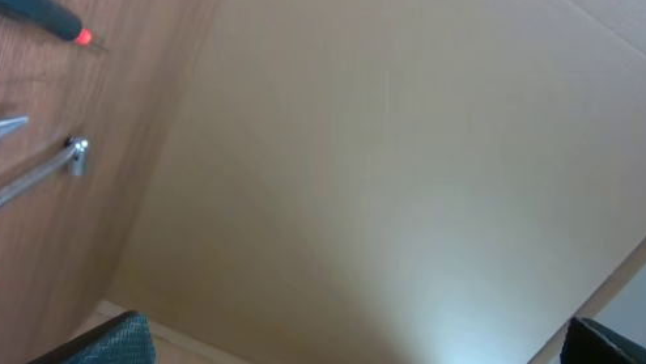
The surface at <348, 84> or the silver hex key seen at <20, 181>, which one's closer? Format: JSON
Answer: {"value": "silver hex key seen at <20, 181>"}
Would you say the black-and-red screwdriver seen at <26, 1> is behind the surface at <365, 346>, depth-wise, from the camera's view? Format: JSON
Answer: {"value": false}
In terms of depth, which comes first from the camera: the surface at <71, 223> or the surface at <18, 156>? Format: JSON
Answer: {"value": "surface at <18, 156>"}
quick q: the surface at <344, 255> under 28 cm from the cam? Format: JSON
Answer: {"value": false}
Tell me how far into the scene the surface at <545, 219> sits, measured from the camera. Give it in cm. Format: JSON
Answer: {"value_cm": 62.7}
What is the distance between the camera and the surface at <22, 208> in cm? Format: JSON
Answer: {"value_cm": 34.5}
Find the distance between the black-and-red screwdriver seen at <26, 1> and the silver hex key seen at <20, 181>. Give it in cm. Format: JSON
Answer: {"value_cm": 14.4}
